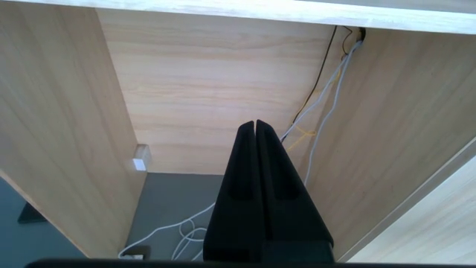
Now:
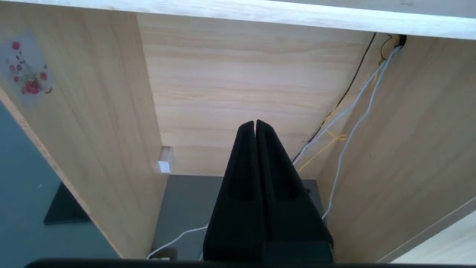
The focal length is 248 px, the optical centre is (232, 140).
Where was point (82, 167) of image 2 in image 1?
[28, 163]
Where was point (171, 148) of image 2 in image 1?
[146, 146]
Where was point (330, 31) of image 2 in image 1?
[291, 27]
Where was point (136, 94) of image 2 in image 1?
[99, 91]
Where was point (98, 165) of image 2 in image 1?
[50, 161]
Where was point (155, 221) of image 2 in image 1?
[129, 218]
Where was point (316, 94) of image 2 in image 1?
[285, 91]
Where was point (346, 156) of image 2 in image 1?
[318, 152]
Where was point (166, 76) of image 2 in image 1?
[133, 74]
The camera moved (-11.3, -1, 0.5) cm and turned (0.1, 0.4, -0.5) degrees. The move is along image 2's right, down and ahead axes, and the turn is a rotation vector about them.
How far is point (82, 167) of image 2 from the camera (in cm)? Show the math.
Same point in image 1: (28, 163)
Lens distortion: small
Without the rotation = (28, 163) rotated by (-0.1, -0.4, 0.5) degrees = (25, 162)
Parallax in x = 25 - 82 = -57 px
Pixels from centre = 25 - 232 = -207 px
Depth = (focal length * move right - pixels from centre * move ahead) / parallax = (248 * (-11.3) - (-207) * 0.5) / (-57) = (-2802.4 - (-103.5)) / (-57) = -2698.9 / (-57) = 47.3 cm
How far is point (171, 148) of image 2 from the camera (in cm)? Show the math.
Same point in image 1: (146, 146)
Lens distortion: small
Without the rotation = (146, 146) rotated by (-0.1, -0.4, 0.5) degrees = (144, 146)
Parallax in x = 144 - 171 = -27 px
Pixels from centre = 144 - 232 = -88 px
Depth = (focal length * move right - pixels from centre * move ahead) / parallax = (248 * (-11.3) - (-88) * 0.5) / (-27) = (-2802.4 - (-44)) / (-27) = -2758.4 / (-27) = 102.2 cm
